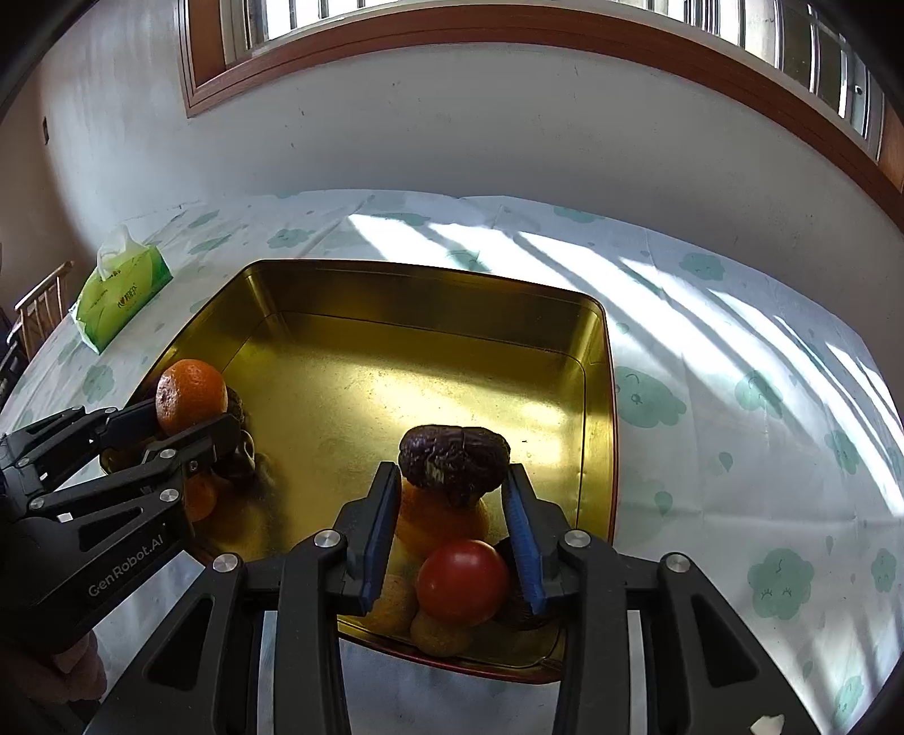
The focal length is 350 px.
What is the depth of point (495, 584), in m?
0.090
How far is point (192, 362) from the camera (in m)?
0.140
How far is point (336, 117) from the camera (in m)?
0.446
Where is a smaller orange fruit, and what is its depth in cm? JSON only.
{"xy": [202, 493], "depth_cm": 13.1}
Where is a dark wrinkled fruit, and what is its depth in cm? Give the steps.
Position in the image: (463, 463)
Edges: (398, 463), (507, 469)
Size in the image = √((507 - 398)² + (469 - 463)²) = 109 px
Physical size ≈ 3.5 cm
Depth = focal length × physical size / size in the image = 350 × 3.5 / 109 = 11.2 cm
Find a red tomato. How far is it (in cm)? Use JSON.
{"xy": [463, 580], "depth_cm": 8.9}
